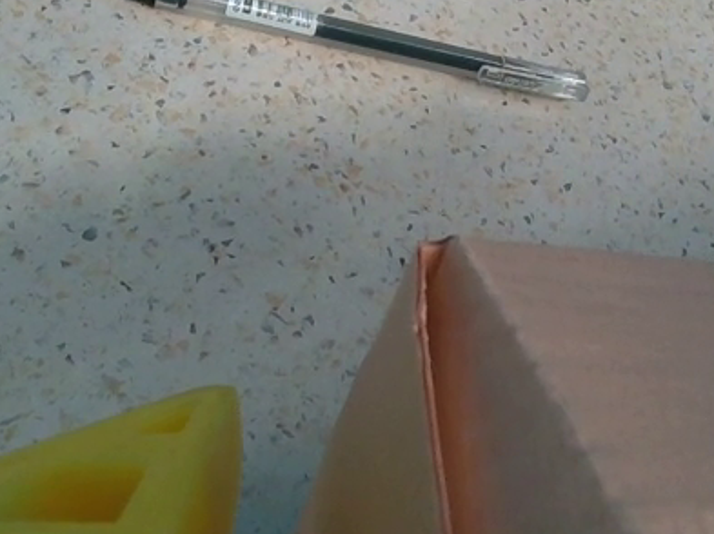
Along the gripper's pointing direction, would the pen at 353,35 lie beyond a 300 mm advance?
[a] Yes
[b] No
b

